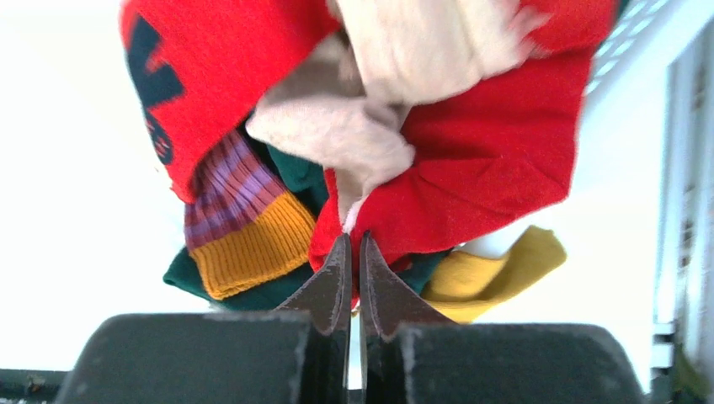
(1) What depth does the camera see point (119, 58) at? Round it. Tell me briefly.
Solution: Point (119, 58) is at a depth of 31 centimetres.
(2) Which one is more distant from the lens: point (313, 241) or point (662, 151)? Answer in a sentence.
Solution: In this photo, of point (313, 241) and point (662, 151), the more distant one is point (662, 151).
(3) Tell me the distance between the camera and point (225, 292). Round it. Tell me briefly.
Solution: Point (225, 292) has a depth from the camera of 19 centimetres.
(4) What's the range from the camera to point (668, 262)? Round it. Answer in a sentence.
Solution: As far as I can tell, point (668, 262) is 28 centimetres from the camera.
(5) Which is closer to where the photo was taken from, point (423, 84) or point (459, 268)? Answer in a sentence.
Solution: Point (423, 84) and point (459, 268) differ in depth, and the closer of them is point (423, 84).
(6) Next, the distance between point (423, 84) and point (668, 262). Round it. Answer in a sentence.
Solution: A straight line from point (423, 84) to point (668, 262) would be 27 centimetres long.
